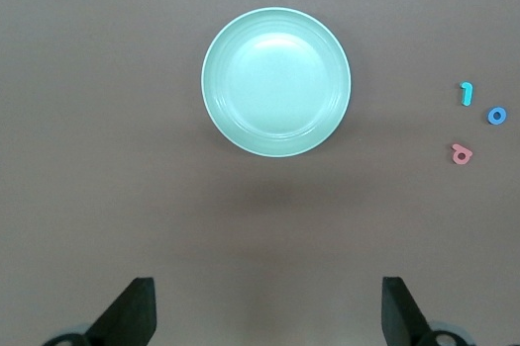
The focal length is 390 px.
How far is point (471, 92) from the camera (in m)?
0.533
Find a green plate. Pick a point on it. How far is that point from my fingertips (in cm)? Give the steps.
Where the fingertips would meet: pixel (270, 285), depth ≈ 16.4 cm
Green plate: pixel (276, 74), depth ≈ 52.4 cm
Forward = object depth - fingertip depth = 52.4 - 16.4 = 36.0 cm
Right of the fingertips ≈ -1.3 cm
Down from the fingertips ≈ -15.3 cm
Total distance = sqrt(forward^2 + right^2 + down^2) = sqrt(36.0^2 + (-1.3)^2 + (-15.3)^2) = 39.1 cm
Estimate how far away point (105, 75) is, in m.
0.530
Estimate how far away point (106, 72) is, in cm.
52.9
